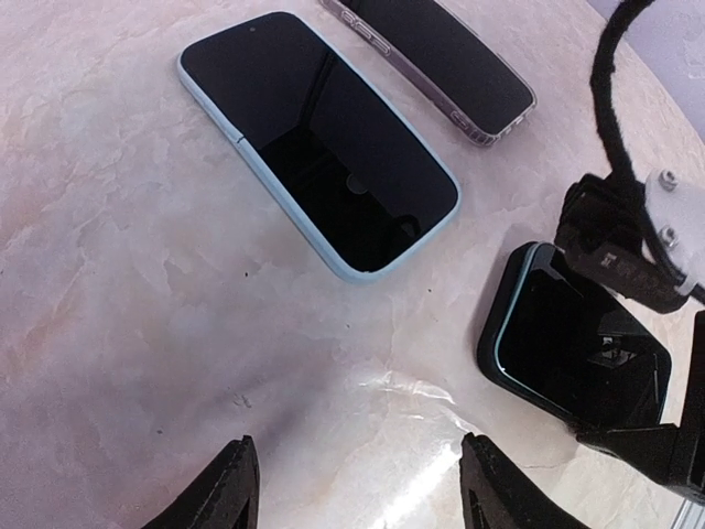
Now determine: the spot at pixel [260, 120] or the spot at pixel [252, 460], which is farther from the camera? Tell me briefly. Farther: the spot at pixel [260, 120]
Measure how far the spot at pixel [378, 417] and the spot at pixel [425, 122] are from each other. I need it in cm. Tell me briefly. The distance is about 15.2 centimetres.
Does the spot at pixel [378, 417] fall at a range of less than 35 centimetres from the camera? Yep
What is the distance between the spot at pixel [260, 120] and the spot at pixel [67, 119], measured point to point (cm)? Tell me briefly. roughly 10.3 centimetres
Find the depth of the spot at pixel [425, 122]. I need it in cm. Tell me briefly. The camera is 20.2 centimetres from the spot at pixel [425, 122].
